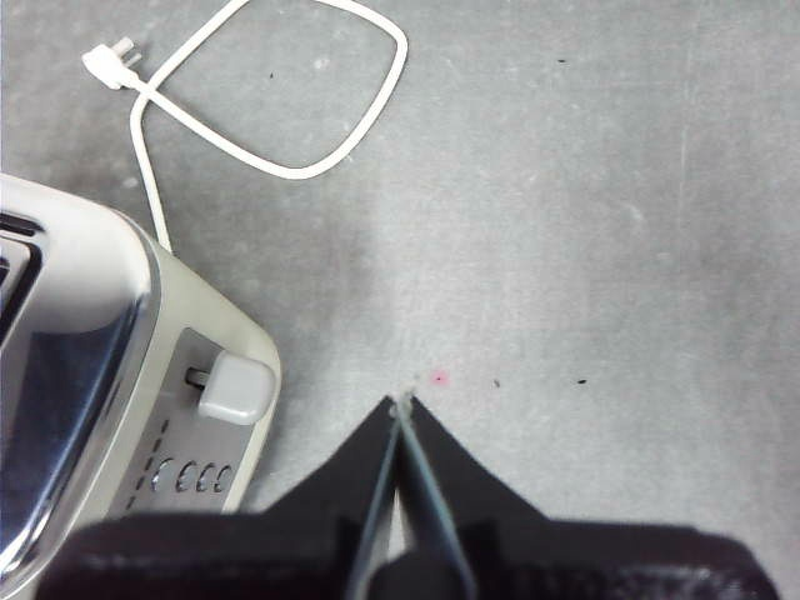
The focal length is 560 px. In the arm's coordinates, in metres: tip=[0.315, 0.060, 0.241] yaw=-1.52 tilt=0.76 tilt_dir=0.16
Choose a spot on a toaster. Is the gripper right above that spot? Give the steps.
Toaster: at (100, 401)
Spot straight below the gripper: (441, 479)
Gap right in the picture ≈ -0.110 m
Gap up in the picture ≈ 0.012 m
Picture right, in the arm's axes = (cos(yaw), sin(yaw)) = (cos(-1.52), sin(-1.52)) = (0.051, -0.999)
Picture up, in the arm's axes = (-sin(yaw), cos(yaw)) = (0.999, 0.051)
Move = gap right · picture right + gap up · picture up = -0.110 · (0.051, -0.999) + 0.012 · (0.999, 0.051) = (0.006, 0.111) m
New position = tip + move = (0.315, 0.060) + (0.006, 0.111) = (0.321, 0.171) m
Distance to move = √(0.006² + 0.111²) = 0.111 m
Lined up (within 0.02 m)? 0.111 ≥ 0.02, so no
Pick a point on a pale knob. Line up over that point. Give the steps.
Pale knob: at (236, 385)
Spot straight below the gripper: (441, 479)
Gap right in the picture ≈ -0.077 m
Gap up in the picture ≈ 0.024 m
Picture right, in the arm's axes = (cos(yaw), sin(yaw)) = (cos(-1.52), sin(-1.52)) = (0.051, -0.999)
Picture up, in the arm's axes = (-sin(yaw), cos(yaw)) = (0.999, 0.051)
Move = gap right · picture right + gap up · picture up = -0.077 · (0.051, -0.999) + 0.024 · (0.999, 0.051) = (0.020, 0.078) m
New position = tip + move = (0.315, 0.060) + (0.020, 0.078) = (0.335, 0.138) m
Distance to move = √(0.020² + 0.078²) = 0.081 m
Lined up to begin with (within 0.02 m)? 0.081 ≥ 0.02, so no
